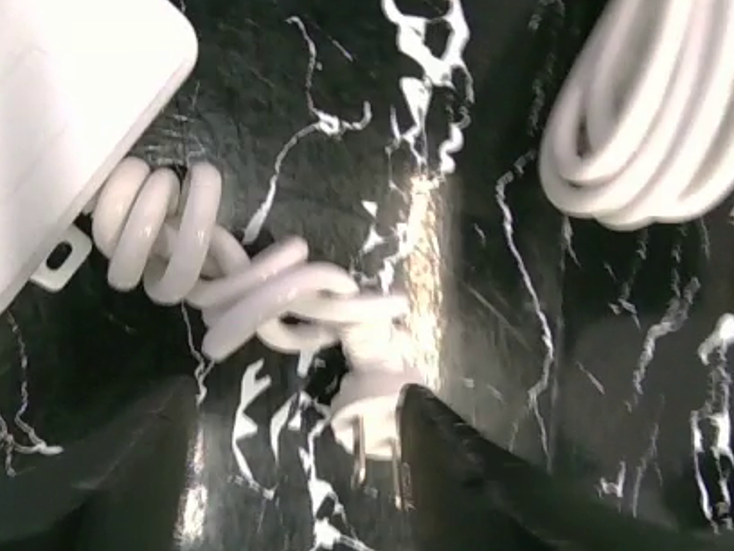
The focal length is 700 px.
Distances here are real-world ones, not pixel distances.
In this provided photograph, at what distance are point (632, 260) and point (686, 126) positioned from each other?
2.54 inches

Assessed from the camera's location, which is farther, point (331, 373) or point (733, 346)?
point (733, 346)

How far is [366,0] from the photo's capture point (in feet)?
0.626

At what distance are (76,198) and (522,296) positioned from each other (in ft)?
0.455

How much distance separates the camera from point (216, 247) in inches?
6.29

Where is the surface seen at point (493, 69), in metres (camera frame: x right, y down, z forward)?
(0.036, -0.059, 0.209)

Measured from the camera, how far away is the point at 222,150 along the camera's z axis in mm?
179

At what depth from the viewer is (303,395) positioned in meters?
0.196

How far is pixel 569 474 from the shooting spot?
24.1 centimetres

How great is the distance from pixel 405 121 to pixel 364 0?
33 millimetres

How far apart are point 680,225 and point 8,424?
21.8 cm

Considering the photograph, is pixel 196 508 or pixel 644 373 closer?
pixel 196 508

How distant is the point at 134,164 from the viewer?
15.0cm

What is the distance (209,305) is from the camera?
0.513 ft

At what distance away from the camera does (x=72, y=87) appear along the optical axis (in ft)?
0.440

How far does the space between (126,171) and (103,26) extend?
2.9 cm

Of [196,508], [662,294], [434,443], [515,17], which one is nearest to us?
[434,443]

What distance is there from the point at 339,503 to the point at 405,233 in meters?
0.082

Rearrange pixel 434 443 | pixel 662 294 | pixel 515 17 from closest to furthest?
pixel 434 443 < pixel 515 17 < pixel 662 294

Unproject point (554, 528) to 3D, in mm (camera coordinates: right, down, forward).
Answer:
(20, 28, 77)

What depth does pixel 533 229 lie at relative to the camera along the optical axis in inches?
8.75

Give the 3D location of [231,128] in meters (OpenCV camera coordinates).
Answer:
(-0.035, -0.037, 0.179)
